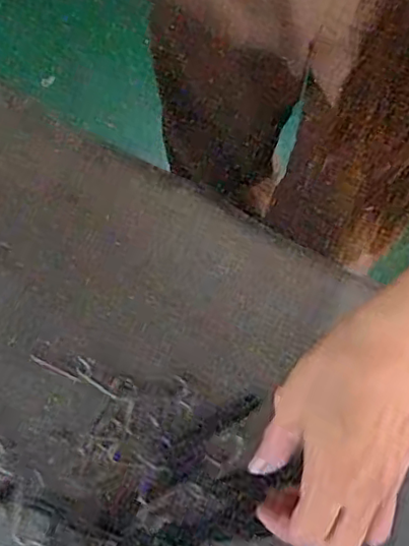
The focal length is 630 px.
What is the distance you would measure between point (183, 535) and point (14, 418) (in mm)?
125

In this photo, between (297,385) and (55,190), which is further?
(55,190)

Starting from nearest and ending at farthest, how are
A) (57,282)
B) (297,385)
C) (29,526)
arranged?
(297,385), (29,526), (57,282)

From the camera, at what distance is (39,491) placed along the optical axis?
1.308 feet

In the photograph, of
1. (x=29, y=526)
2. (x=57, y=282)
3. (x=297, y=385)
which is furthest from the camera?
(x=57, y=282)

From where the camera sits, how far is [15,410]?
411mm

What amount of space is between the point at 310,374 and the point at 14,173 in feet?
0.80

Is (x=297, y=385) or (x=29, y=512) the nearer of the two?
(x=297, y=385)

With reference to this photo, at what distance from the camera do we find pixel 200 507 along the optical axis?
401mm

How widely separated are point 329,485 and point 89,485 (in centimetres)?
15.1

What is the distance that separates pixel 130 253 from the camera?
0.44 meters

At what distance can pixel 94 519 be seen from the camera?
396 millimetres

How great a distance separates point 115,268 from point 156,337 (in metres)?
0.06

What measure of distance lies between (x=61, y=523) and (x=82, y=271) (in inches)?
6.08

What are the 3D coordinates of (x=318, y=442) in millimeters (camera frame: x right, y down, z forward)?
(57, 83, 333)

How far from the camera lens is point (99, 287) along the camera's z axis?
0.44m

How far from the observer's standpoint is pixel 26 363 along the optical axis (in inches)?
16.53

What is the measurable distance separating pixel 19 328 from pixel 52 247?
0.06 metres

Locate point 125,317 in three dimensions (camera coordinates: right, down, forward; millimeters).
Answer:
(-54, 29, 434)

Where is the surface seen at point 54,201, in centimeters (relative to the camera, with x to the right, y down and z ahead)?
(-10.7, -5.1, 43.6)

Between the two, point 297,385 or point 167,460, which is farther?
point 167,460

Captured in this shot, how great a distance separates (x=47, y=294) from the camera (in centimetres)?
43.2

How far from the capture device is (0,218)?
432 mm
